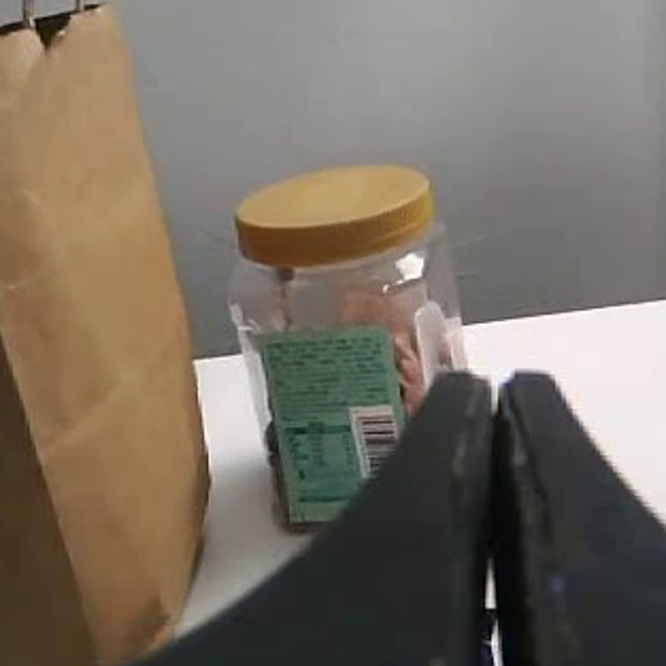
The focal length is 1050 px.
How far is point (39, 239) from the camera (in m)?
0.33
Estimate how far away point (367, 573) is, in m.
0.07
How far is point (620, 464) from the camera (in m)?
0.53
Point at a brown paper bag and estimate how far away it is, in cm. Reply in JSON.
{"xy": [5, 458], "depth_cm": 32.7}
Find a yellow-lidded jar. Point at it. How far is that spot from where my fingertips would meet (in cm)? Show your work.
Where the fingertips would meet: at (492, 505), depth: about 12.0 cm
Yellow-lidded jar: at (345, 313), depth: about 47.1 cm
Forward = object depth - fingertip depth = 47.1 - 12.0 = 35.1 cm
Right of the fingertips: about -6.1 cm
Down from the fingertips: about 1.3 cm
Distance = sqrt(forward^2 + right^2 + down^2) = sqrt(35.1^2 + (-6.1)^2 + 1.3^2) = 35.6 cm
